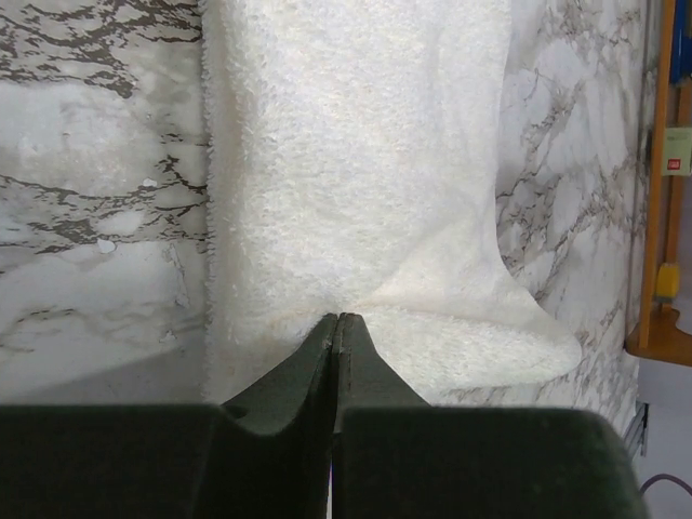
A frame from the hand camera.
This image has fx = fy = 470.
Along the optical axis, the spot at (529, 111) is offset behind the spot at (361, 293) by 4.7 inches.
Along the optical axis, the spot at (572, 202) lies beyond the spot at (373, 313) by 7.6 inches.
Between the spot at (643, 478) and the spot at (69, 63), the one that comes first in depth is the spot at (69, 63).
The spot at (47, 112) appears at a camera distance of 3.7 inches.
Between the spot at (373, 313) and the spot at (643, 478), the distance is 32.5 inches.
